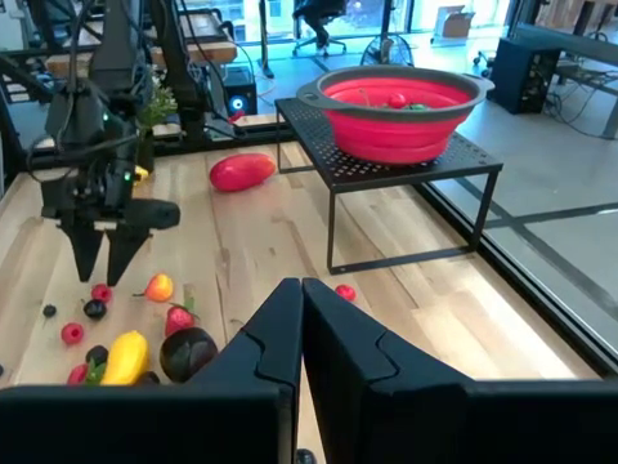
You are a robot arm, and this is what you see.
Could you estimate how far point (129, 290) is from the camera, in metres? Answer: Somewhere near 0.516 m.
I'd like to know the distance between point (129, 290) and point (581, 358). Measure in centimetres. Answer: Somewhere around 51.4 cm.
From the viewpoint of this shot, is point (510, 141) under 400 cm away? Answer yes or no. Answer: Yes
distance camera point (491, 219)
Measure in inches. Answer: Roughly 84.3 in.
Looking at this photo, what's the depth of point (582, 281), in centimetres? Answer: Depth: 178.6 cm.
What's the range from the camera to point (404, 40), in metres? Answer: Depth: 3.848 m.
